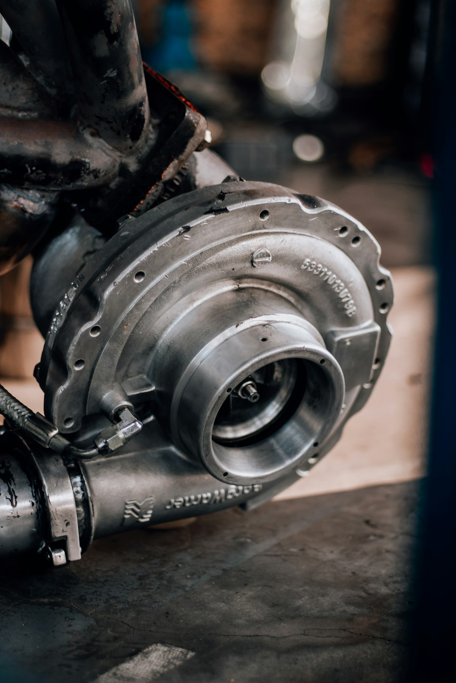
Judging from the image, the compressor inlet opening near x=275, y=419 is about 113 mm long.
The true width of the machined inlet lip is 118 mm.
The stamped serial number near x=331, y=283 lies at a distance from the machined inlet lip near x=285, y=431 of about 115 mm.
